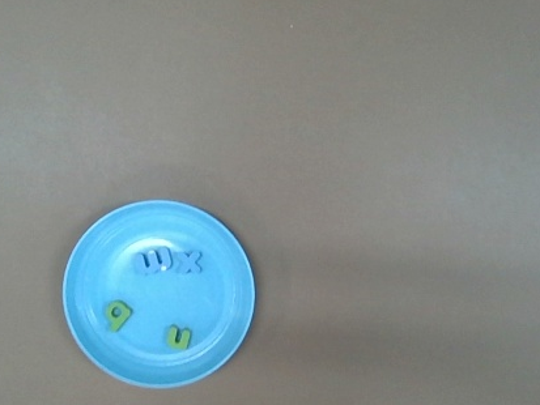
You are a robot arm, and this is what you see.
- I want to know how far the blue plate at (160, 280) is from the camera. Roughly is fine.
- about 55 centimeters
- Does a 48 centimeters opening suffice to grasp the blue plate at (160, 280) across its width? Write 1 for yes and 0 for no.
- 1
